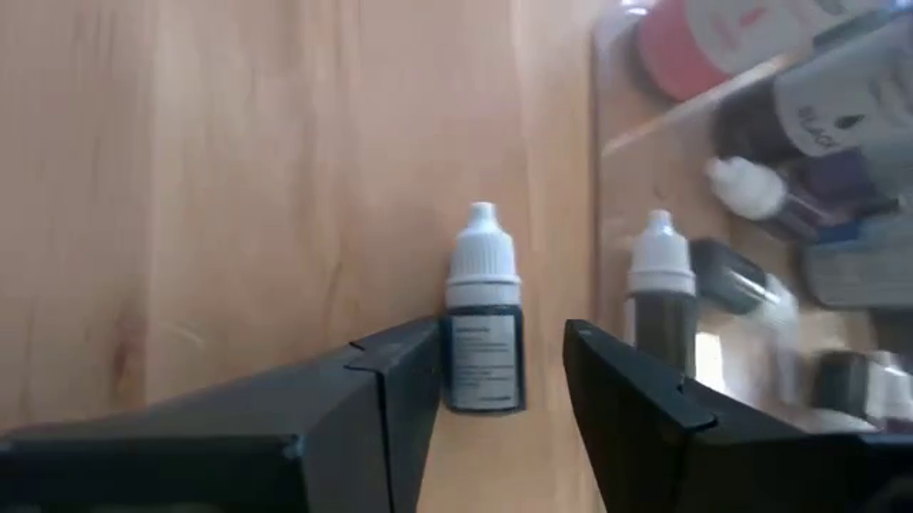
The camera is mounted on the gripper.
When the small dark bottle @ (661, 305) and the white cap @ (482, 282) are compared, the object closer to the robot's fingertips is the white cap.
Horizontally, the gripper falls on this side of the larger dark bottle @ (832, 106) in the photo: left
Along the image's vertical axis, the white cap @ (482, 282) is displaced from the larger dark bottle @ (832, 106) in this direction: down.
